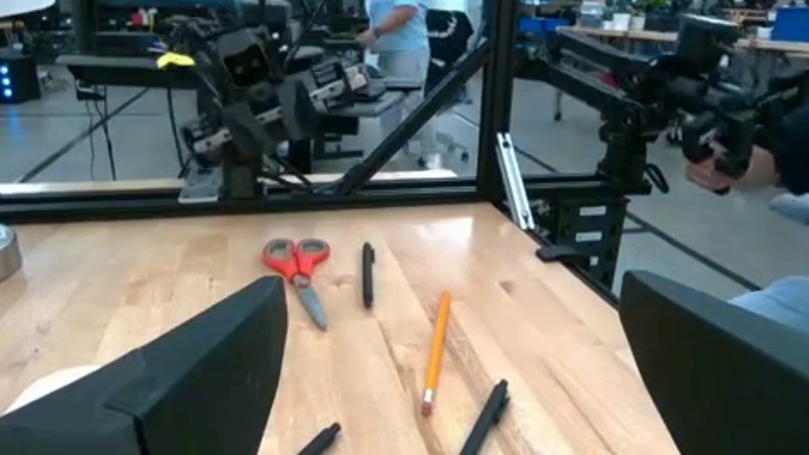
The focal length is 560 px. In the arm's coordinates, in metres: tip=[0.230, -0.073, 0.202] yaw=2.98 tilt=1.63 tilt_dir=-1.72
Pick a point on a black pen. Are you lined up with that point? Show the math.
Black pen: pixel (500, 399)
Spot straight below the gripper: below the picture
Gap right in the picture: about 0.069 m
Gap up in the picture: about 0.239 m
Picture right, in the arm's axes = (cos(yaw), sin(yaw)) = (cos(2.98), sin(2.98)) = (-0.987, 0.161)
Picture up, in the arm's axes = (-sin(yaw), cos(yaw)) = (-0.161, -0.987)
Move = gap right * picture right + gap up * picture up = 0.069 * (-0.987, 0.161) + 0.239 * (-0.161, -0.987) = (-0.107, -0.225) m
Target = tip + move = (0.230, -0.073) + (-0.107, -0.225) = (0.123, -0.298) m
Distance to move = sqrt((-0.107)^2 + (-0.225)^2) = 0.249 m
Lined up (within 0.02 m)? 0.249 >= 0.02, so no
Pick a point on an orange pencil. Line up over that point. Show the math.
Orange pencil: pixel (447, 298)
Spot straight below the gripper: below the picture
Gap right in the picture: about 0.041 m
Gap up in the picture: about 0.388 m
Picture right, in the arm's axes = (cos(yaw), sin(yaw)) = (cos(2.98), sin(2.98)) = (-0.987, 0.161)
Picture up, in the arm's axes = (-sin(yaw), cos(yaw)) = (-0.161, -0.987)
Move = gap right * picture right + gap up * picture up = 0.041 * (-0.987, 0.161) + 0.388 * (-0.161, -0.987) = (-0.103, -0.376) m
Target = tip + move = (0.230, -0.073) + (-0.103, -0.376) = (0.127, -0.449) m
Distance to move = sqrt((-0.103)^2 + (-0.376)^2) = 0.390 m
Lined up already (within 0.02 m)? 0.390 >= 0.02, so no
